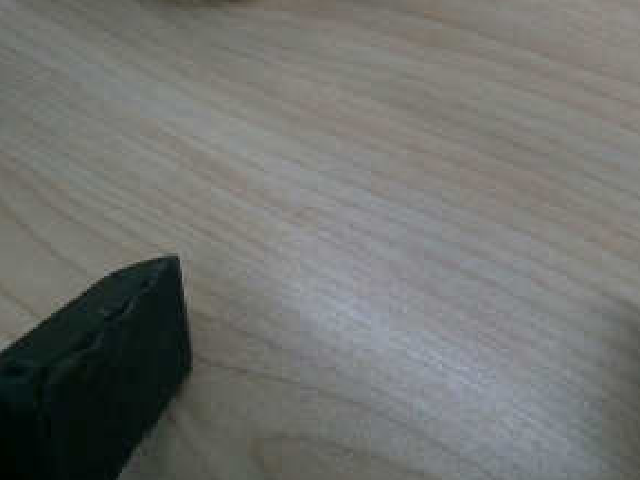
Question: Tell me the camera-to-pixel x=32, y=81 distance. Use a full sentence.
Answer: The estimated depth of pixel x=32, y=81 from the camera is 5.5 inches.

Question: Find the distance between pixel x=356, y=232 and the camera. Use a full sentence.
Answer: Pixel x=356, y=232 lies at roughly 4.2 inches from the camera.

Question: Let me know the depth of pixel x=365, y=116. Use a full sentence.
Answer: Pixel x=365, y=116 sits 4.8 inches from the camera.

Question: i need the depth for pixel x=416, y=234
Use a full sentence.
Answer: The distance between the lens and pixel x=416, y=234 is 4.2 inches.

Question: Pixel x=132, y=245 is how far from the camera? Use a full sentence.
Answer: The distance between the lens and pixel x=132, y=245 is 4.4 inches.

